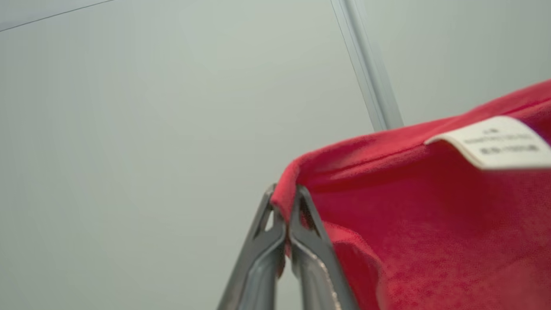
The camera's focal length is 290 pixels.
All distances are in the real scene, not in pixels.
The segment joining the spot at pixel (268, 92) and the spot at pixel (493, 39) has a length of 475 mm.
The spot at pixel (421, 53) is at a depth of 562 mm.
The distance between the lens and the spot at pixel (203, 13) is 598 mm.
